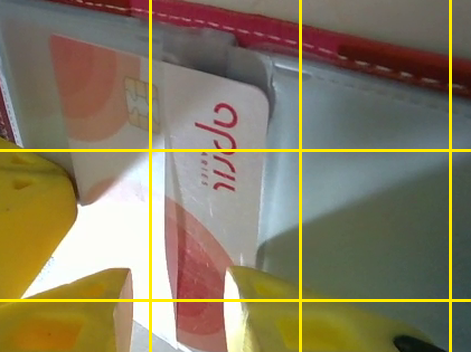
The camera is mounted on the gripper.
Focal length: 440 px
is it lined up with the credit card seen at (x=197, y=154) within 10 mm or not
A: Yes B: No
B: No
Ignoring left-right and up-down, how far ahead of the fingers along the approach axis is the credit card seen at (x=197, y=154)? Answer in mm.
9 mm
